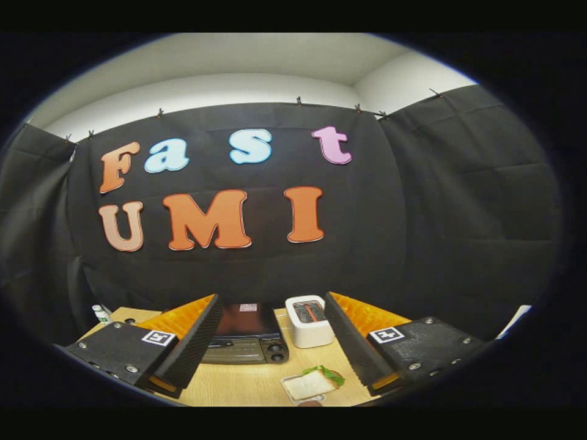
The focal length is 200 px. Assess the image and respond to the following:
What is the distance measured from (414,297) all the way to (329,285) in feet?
1.86

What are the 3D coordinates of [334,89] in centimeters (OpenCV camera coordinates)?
(42.0, -139.7, 146.1)

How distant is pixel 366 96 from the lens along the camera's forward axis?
1.49 meters

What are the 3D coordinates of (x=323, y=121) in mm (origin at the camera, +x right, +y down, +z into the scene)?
(176, -617, 973)

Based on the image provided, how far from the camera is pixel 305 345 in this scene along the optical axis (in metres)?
0.52

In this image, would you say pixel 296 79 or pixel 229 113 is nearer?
pixel 229 113

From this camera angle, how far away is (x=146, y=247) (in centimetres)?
76.2

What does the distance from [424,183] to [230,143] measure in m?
1.05

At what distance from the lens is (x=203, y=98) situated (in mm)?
1161

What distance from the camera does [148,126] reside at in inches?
30.22

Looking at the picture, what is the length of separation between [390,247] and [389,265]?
116mm

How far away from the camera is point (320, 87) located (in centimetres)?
142.4

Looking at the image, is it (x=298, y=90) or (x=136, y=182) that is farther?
(x=298, y=90)

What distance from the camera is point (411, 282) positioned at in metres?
0.98

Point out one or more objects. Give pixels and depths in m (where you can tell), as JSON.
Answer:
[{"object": "small bottle", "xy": [101, 315]}, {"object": "pop-up toaster", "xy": [309, 321], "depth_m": 0.552}, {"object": "closed toaster oven", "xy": [246, 342], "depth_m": 0.453}, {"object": "desk", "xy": [243, 385]}, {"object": "small tray", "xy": [318, 398]}]

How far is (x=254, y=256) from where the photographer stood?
34.30 inches

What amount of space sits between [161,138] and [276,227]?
0.80 metres

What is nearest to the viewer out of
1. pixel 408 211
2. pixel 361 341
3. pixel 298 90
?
pixel 361 341
